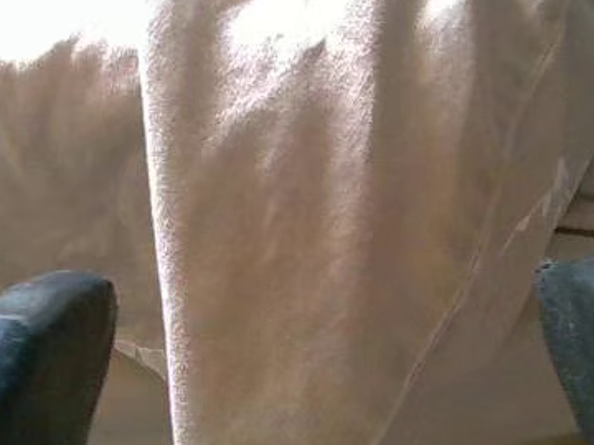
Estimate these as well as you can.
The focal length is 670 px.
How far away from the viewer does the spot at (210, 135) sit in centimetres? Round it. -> 14 centimeters
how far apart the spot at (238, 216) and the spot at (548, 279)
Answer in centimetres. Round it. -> 7 centimeters
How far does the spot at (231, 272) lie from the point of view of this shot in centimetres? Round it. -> 15 centimeters
